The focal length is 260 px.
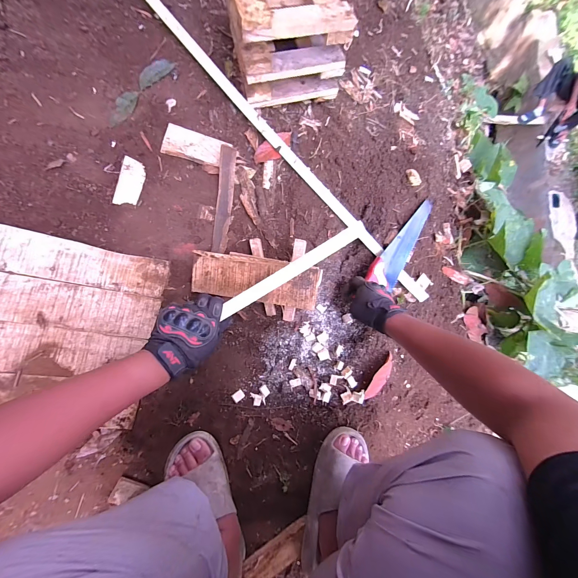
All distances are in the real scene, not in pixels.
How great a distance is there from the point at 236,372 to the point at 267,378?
77 millimetres

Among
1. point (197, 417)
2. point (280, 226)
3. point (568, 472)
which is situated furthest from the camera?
point (280, 226)

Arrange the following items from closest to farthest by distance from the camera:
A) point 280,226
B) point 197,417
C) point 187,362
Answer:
point 187,362
point 197,417
point 280,226

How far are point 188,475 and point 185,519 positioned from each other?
0.102 m

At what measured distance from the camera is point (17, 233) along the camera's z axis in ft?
1.674

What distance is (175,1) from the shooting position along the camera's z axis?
703mm

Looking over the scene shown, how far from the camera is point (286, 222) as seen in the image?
0.674 meters

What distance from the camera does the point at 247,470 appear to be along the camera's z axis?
0.596 meters

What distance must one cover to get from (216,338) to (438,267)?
664mm

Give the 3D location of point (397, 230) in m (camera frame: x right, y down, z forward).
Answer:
(0.292, -0.159, 0.713)

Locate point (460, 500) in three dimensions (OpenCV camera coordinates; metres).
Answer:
(0.153, 0.189, 0.236)

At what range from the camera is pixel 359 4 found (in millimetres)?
877

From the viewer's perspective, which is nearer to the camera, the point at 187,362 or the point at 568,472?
the point at 568,472

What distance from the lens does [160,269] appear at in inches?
23.61

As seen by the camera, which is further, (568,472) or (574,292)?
(574,292)

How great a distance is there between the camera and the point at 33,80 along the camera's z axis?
1.800 feet

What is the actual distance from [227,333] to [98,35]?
0.753m

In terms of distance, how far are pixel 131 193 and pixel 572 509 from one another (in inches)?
31.19

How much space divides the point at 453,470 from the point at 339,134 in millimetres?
763

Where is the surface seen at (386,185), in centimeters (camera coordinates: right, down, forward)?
(27.5, -29.1, 74.1)

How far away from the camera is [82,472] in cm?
51.4

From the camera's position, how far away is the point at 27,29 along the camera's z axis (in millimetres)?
546
